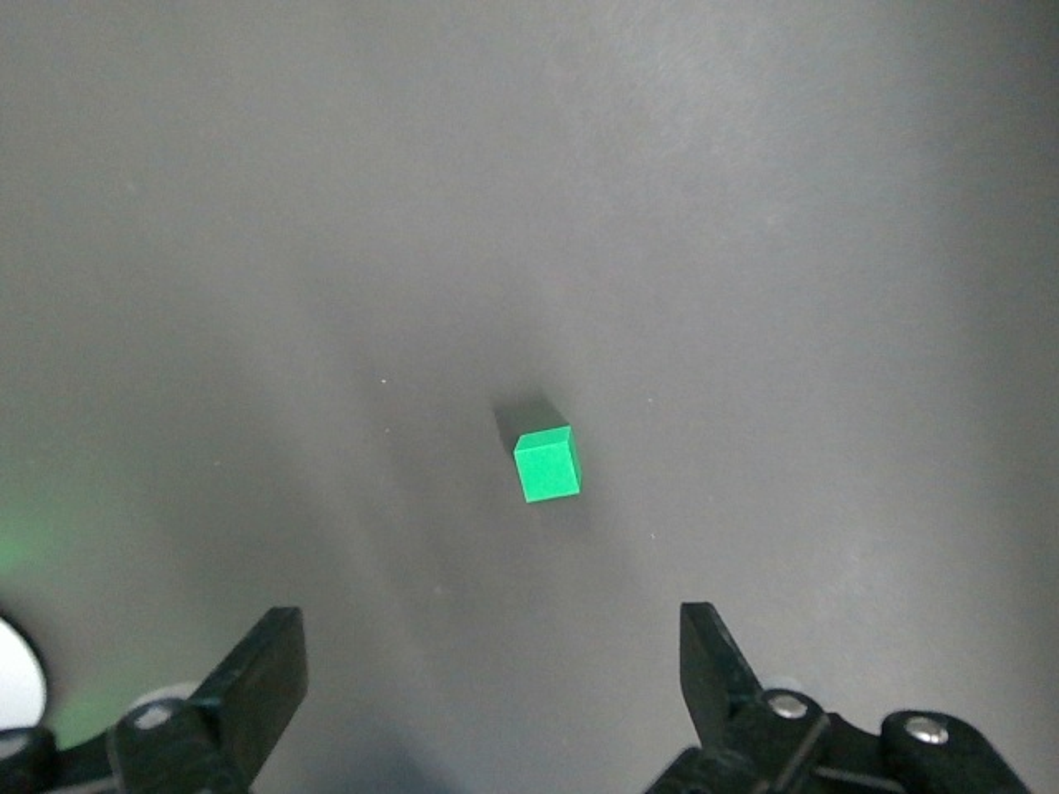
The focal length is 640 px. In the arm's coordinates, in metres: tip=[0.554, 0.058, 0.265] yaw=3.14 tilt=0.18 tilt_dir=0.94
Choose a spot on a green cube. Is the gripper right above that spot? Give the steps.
Green cube: at (546, 454)
Going straight down, the gripper lands at: (561, 403)
Gap right in the picture ≈ -0.007 m
Gap up in the picture ≈ -0.025 m
Picture right, in the arm's axes = (cos(yaw), sin(yaw)) = (cos(3.14), sin(3.14)) = (-1.000, 0.002)
Picture up, in the arm's axes = (-sin(yaw), cos(yaw)) = (-0.002, -1.000)
Move = gap right · picture right + gap up · picture up = -0.007 · (-1.000, 0.002) + (-0.025) · (-0.002, -1.000) = (0.007, 0.025) m
Goal = tip + move = (0.554, 0.058) + (0.007, 0.025) = (0.561, 0.083) m
Distance to move = √(0.007² + 0.025²) = 0.026 m
Lined up (within 0.02 m)? 0.026 ≥ 0.02, so no
